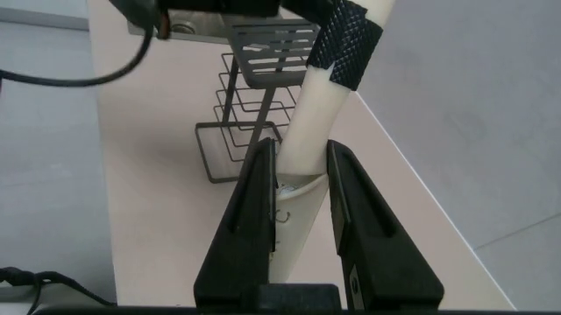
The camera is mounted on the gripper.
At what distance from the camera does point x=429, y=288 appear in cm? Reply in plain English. In camera coordinates, point x=429, y=288 has a depth of 6.5 centimeters.
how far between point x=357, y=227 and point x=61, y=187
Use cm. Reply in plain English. Point x=357, y=227 and point x=61, y=187 are 148.4 centimeters apart.
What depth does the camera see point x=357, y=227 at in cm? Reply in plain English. Seen from the camera, point x=357, y=227 lies at a depth of 8.0 centimeters.
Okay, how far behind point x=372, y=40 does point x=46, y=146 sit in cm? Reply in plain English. The distance from the camera to point x=46, y=146 exceeds that to point x=372, y=40 by 119.6 centimeters.
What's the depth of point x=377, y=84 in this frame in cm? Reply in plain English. The z-distance from the camera to point x=377, y=84 is 71.9 centimeters.
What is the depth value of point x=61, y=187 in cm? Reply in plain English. From the lens, point x=61, y=187 is about 121.0 centimeters away.
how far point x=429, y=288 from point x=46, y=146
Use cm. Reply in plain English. Going straight from point x=429, y=288 to point x=46, y=146 covers 167.0 centimeters.
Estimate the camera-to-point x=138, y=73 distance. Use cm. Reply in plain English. Point x=138, y=73 has a depth from the camera of 55.3 centimeters.
